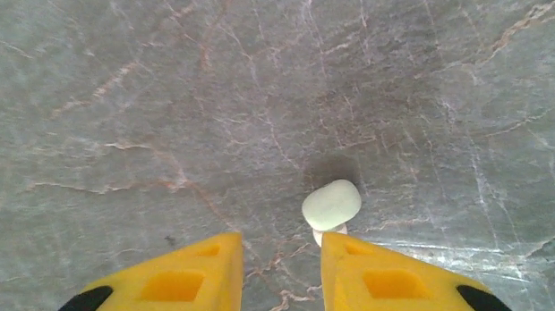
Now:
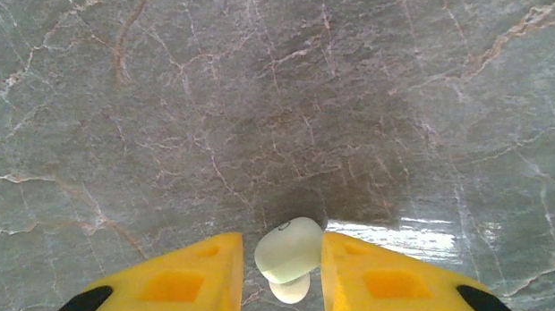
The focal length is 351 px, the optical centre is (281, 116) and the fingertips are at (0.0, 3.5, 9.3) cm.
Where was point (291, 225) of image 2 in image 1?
[333, 185]
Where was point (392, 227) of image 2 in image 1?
[418, 191]
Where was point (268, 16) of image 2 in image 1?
[318, 18]
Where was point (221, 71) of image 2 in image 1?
[281, 61]
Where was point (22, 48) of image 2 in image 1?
[134, 45]
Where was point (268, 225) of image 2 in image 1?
[314, 187]
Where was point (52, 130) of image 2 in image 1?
[150, 107]
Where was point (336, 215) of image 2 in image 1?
[370, 180]
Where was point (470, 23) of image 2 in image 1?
[481, 20]
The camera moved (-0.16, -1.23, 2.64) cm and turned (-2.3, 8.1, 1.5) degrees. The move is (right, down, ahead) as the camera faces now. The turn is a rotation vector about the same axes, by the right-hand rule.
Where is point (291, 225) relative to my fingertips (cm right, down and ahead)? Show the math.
In image 1: (333, 185)
Lens distortion: small
Without the rotation = (333, 185) rotated by (2.3, -8.1, -1.5) degrees = (284, 169)
Disparity in y = 169 − 225 = -56 px
Pixels from centre = 169 − 116 = 53 px
Depth = (focal length × move down − pixels from centre × move ahead) / disparity = (351 × (-1.23) − 53 × 2.64) / (-56) = (-431.73 − 139.92) / (-56) = -571.65 / (-56) = 10.2 cm
Right of the camera = (x − centre x) × depth / focal length = (291 − 281) × 10.2 / 351 = 0.3 cm
Down from the camera = (y − centre y) × depth / focal length = (225 − 116) × 10.2 / 351 = 3.2 cm
Offset = (right, down, depth) − fingertips = (0.3, 3.2, 10.2) − (0.0, 3.5, 9.3) = (0.3, -0.3, 0.9) cm
Between the fingers? maybe
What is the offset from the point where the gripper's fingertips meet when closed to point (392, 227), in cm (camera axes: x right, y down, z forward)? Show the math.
In image 1: (418, 191)
Lens distortion: small
Without the rotation = (418, 191) rotated by (2.3, -8.1, -1.5) degrees = (364, 171)
Disparity in y = 171 − 227 = -56 px
Pixels from centre = 171 − 116 = 55 px
Depth = (focal length × move down − pixels from centre × move ahead) / disparity = (351 × (-1.23) − 55 × 2.64) / (-56) = (-431.73 − 145.2) / (-56) = -576.93 / (-56) = 10.3 cm
Right of the camera = (x − centre x) × depth / focal length = (392 − 281) × 10.3 / 351 = 3.3 cm
Down from the camera = (y − centre y) × depth / focal length = (227 − 116) × 10.3 / 351 = 3.3 cm
Offset = (right, down, depth) − fingertips = (3.3, 3.3, 10.3) − (0.0, 3.5, 9.3) = (3.3, -0.2, 1.0) cm
Between the fingers? maybe
